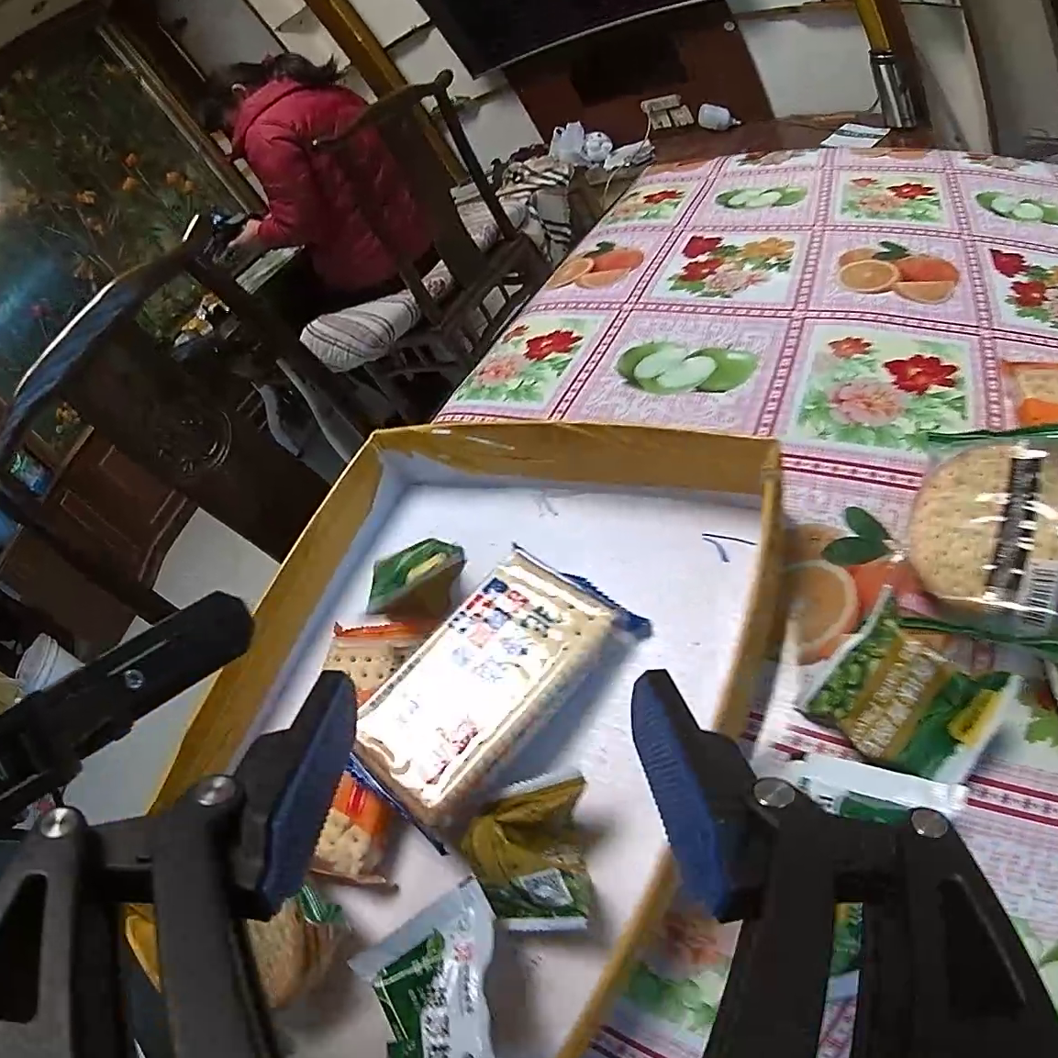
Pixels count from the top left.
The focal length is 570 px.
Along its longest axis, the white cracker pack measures 103 mm.
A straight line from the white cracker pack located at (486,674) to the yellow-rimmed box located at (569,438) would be 111 mm long.
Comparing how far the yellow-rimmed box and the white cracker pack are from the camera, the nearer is the white cracker pack.
